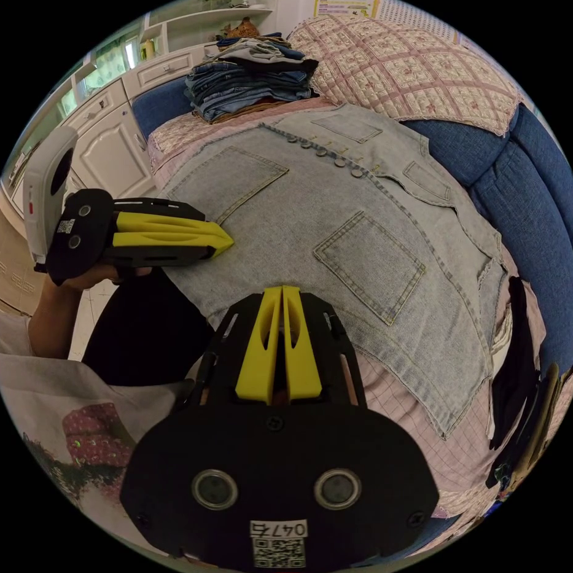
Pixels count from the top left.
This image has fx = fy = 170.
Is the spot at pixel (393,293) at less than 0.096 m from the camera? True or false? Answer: false
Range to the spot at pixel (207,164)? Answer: approx. 33.7 cm
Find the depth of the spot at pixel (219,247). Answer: approx. 22.9 cm
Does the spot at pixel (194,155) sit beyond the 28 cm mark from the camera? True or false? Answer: true
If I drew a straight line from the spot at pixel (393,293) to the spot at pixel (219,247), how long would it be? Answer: approx. 25.7 cm
